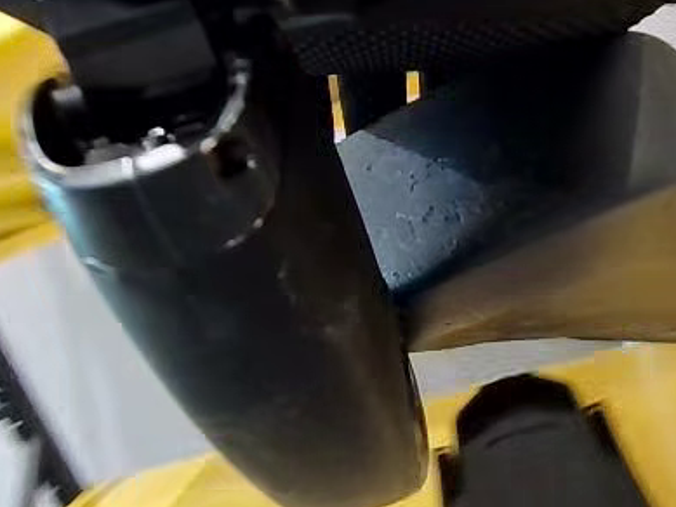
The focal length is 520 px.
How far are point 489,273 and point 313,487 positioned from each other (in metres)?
0.042

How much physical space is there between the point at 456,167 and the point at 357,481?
0.178 ft

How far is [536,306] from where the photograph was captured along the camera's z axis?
0.268 ft

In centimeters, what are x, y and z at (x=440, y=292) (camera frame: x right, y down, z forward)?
(1.6, 0.6, 8.0)

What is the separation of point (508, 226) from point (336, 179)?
28mm

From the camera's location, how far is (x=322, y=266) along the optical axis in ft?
0.208

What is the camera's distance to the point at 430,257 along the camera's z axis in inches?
3.26

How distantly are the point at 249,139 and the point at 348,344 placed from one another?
2.9 cm

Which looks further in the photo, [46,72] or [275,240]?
[46,72]

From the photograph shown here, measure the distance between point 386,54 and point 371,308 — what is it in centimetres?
3.3

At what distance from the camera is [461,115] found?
9.5 centimetres

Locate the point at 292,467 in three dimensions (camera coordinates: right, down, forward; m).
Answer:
(-0.006, 0.031, 0.076)

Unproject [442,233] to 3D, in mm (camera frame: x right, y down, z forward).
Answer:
(17, -3, 84)

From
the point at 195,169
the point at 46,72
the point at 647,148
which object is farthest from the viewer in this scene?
the point at 46,72

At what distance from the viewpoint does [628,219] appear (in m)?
0.073

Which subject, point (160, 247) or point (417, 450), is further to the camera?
point (417, 450)

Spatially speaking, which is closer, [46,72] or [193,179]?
[193,179]

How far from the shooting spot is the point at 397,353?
0.253ft

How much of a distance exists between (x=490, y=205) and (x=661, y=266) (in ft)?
0.103

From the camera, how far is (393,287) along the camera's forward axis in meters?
0.081

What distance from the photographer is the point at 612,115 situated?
7.6 cm

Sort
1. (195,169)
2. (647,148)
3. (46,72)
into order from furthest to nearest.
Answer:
(46,72) > (647,148) > (195,169)

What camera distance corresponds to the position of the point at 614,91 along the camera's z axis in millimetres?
78
